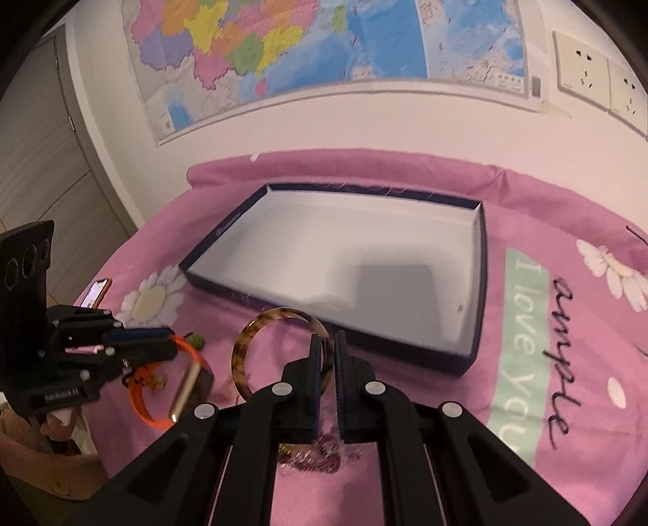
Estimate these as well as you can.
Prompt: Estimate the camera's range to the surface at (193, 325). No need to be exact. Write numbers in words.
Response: two hundred twenty-seven millimetres

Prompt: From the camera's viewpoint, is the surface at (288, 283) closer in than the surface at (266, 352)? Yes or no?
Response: no

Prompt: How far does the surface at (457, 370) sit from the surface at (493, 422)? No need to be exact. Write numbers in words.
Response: forty-eight millimetres

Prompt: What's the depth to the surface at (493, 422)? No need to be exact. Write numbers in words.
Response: one hundred fifteen millimetres

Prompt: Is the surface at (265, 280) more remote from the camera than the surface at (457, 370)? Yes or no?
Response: yes

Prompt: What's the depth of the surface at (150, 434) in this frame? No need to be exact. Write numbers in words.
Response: one hundred forty-seven millimetres

